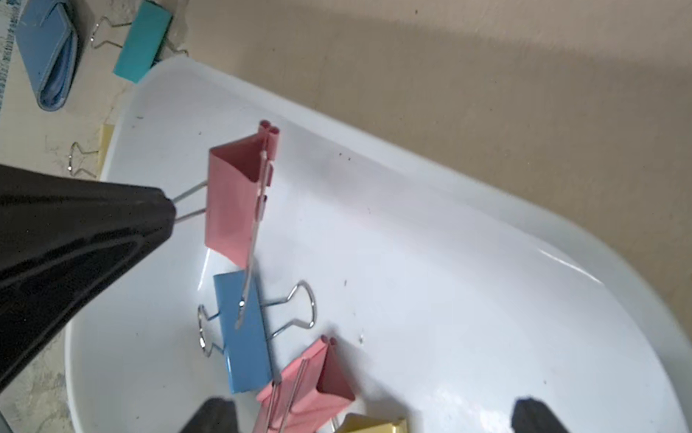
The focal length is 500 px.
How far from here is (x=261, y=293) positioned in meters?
0.259

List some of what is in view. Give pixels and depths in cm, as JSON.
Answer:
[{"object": "blue clip", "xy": [243, 339], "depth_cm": 24.6}]

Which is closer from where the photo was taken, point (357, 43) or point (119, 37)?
point (357, 43)

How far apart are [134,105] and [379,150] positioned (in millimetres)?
140

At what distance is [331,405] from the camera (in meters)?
0.215

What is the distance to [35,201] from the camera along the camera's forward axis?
0.123 meters

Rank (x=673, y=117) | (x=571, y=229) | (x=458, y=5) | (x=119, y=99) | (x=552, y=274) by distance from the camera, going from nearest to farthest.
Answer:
(x=571, y=229) → (x=673, y=117) → (x=552, y=274) → (x=458, y=5) → (x=119, y=99)

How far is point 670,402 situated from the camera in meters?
0.146

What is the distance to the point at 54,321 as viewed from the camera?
14.6 centimetres

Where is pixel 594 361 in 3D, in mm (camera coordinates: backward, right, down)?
(-160, 79, 41)

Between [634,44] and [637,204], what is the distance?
4.8cm

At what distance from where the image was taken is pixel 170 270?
0.272m

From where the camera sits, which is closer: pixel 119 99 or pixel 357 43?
pixel 357 43

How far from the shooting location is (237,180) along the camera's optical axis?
17.5 centimetres

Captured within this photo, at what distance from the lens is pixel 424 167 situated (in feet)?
0.408

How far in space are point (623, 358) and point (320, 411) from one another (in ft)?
0.386

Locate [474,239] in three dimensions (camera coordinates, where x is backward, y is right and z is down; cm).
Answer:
(-18.7, 4.9, 0.7)
